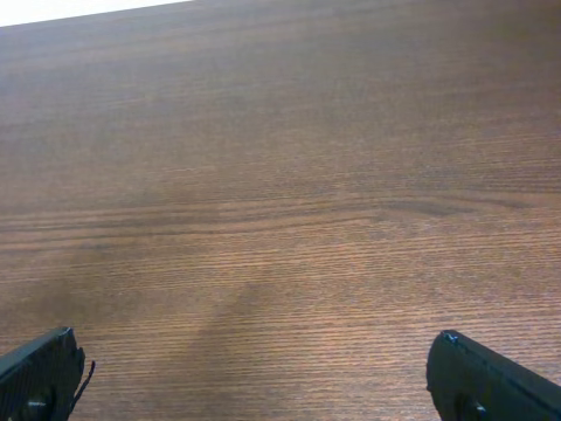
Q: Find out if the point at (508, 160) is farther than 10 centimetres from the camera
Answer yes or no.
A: yes
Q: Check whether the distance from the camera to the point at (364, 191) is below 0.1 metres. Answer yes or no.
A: no
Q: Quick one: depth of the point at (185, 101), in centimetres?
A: Looks like 37.2 centimetres.
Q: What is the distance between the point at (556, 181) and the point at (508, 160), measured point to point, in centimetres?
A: That's roughly 3.3 centimetres.
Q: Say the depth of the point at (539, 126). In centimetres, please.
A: Somewhere near 31.5 centimetres.
